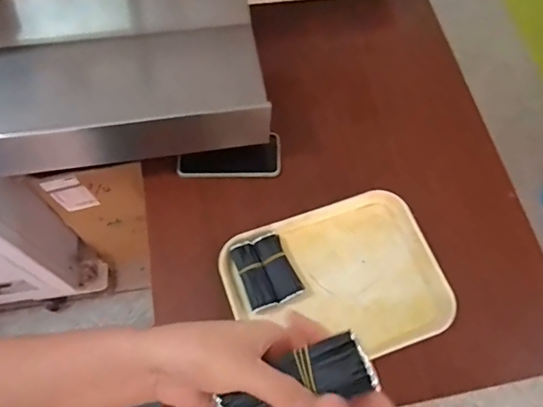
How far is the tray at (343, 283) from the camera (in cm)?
66.8
